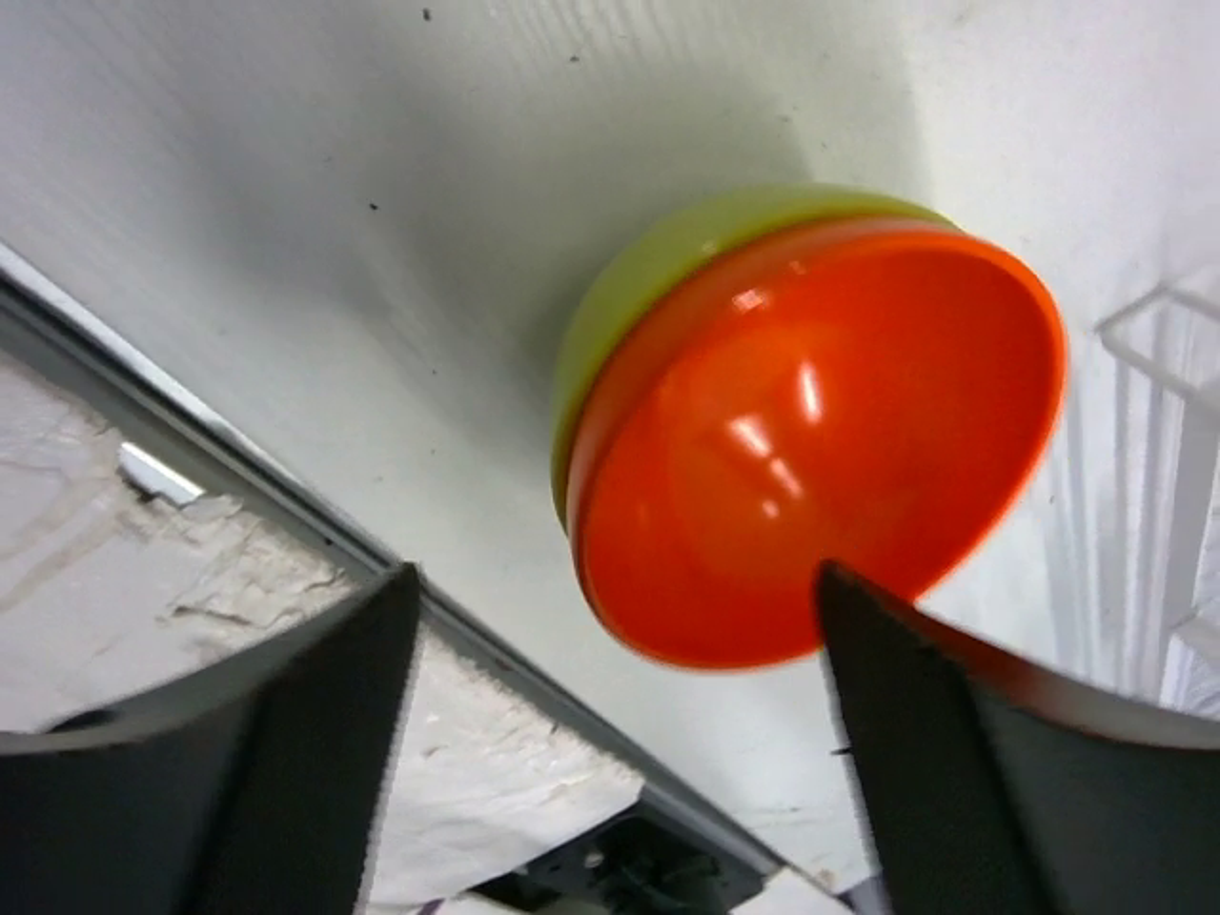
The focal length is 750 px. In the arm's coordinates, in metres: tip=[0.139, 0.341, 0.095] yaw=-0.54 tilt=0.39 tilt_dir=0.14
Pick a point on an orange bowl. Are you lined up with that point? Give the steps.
Orange bowl: pixel (841, 391)
Spot straight below the gripper: (536, 375)
Error right in the image ≈ 0.075 m
Error up in the image ≈ 0.001 m
Image right, in the arm's axes = (cos(yaw), sin(yaw)) = (cos(-0.54), sin(-0.54)) = (0.858, -0.514)
Image up, in the arm's axes = (-sin(yaw), cos(yaw)) = (0.514, 0.858)
Move = error right × image right + error up × image up = 0.075 × (0.858, -0.514) + 0.001 × (0.514, 0.858) = (0.065, -0.038) m
Goal = tip + move = (0.139, 0.341) + (0.065, -0.038) = (0.204, 0.303) m
Length of the move = √(0.065² + (-0.038)²) = 0.075 m
Lined up (within 0.02 m)? 0.075 ≥ 0.02, so no
